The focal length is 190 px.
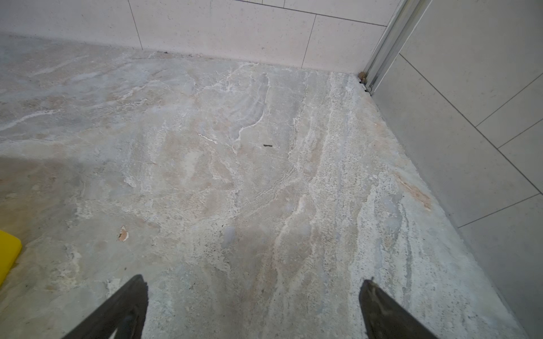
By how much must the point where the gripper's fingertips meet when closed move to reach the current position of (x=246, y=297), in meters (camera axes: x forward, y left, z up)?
(0.053, 0.012, -0.036)

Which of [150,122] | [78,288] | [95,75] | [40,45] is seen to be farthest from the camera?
[40,45]

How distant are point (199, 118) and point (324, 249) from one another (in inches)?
8.26

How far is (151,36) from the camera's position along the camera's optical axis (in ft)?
1.083

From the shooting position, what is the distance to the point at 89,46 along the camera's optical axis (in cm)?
31.9

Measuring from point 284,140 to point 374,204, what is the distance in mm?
127

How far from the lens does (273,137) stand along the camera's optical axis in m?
0.251

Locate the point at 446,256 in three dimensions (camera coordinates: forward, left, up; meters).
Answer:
(0.190, -0.183, -0.073)

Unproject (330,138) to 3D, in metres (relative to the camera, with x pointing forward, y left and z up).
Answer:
(0.265, -0.093, 0.052)

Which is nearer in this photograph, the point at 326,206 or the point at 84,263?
the point at 84,263

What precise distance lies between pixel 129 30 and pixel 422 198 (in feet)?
1.630

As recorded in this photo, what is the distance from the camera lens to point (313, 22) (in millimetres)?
337

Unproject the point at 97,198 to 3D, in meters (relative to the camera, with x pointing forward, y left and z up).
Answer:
(0.175, 0.153, -0.017)

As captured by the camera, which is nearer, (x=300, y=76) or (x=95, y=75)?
(x=95, y=75)

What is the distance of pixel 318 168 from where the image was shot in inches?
9.08

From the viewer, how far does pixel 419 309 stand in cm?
16.0

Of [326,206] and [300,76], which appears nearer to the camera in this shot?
[326,206]

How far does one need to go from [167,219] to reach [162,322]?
0.239 ft

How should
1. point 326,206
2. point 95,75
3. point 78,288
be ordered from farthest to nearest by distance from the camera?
point 95,75 → point 326,206 → point 78,288

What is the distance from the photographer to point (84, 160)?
19.5 centimetres

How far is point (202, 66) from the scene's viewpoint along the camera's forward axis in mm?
328

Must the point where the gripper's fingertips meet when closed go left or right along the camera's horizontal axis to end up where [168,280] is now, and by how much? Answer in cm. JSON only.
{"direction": "left", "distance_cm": 7.2}

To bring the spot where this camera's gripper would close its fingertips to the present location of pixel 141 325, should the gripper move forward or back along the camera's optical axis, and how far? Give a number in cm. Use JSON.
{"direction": "back", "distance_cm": 1.7}

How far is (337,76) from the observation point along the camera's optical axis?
15.13 inches

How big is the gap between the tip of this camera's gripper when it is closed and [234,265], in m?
0.070

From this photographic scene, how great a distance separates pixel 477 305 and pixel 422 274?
0.156 ft

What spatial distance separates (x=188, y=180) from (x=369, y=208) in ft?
0.646
